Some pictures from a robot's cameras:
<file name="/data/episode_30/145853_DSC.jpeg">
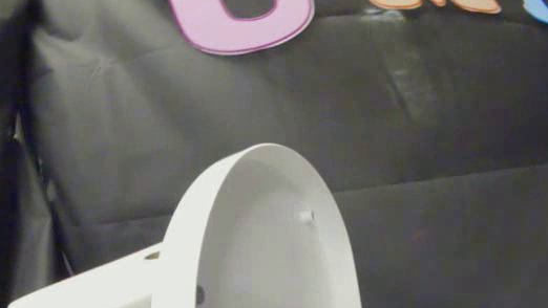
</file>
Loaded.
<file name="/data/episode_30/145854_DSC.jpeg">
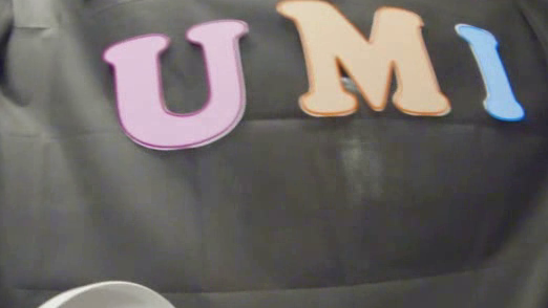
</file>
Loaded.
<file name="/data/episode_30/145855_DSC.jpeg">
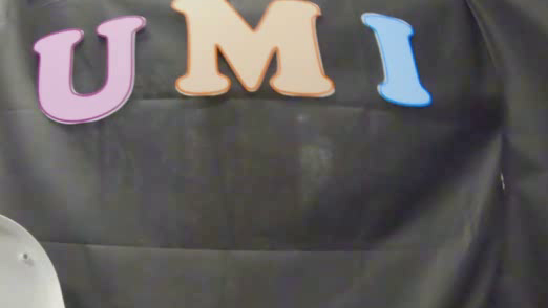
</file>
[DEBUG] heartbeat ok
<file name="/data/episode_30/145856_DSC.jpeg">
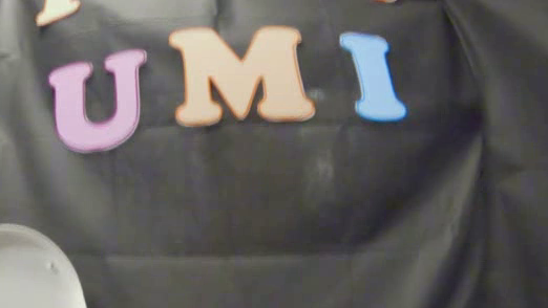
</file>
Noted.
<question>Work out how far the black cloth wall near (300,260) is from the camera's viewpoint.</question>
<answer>Roughly 792 millimeters.</answer>
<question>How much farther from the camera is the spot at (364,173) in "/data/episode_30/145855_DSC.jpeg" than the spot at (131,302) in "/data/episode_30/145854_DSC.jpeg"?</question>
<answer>410 millimeters.</answer>
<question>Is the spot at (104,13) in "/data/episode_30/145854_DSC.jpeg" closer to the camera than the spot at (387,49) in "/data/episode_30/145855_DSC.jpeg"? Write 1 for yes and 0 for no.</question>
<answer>1</answer>
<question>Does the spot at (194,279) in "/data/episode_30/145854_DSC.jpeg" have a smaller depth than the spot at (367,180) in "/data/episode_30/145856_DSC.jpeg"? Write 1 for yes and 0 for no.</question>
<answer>1</answer>
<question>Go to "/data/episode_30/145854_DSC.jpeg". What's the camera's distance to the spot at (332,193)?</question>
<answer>Roughly 628 millimeters.</answer>
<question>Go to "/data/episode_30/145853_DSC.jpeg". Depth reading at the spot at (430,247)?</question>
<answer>Roughly 573 millimeters.</answer>
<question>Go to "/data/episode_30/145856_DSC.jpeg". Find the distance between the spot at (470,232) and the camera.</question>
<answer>Roughly 852 millimeters.</answer>
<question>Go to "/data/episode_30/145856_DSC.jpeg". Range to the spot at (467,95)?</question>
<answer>Roughly 945 millimeters.</answer>
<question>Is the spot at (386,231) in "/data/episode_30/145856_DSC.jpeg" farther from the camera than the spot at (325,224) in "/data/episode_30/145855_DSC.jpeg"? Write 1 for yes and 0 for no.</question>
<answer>1</answer>
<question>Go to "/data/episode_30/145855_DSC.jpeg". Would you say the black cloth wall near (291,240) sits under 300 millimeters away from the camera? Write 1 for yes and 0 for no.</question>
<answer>0</answer>
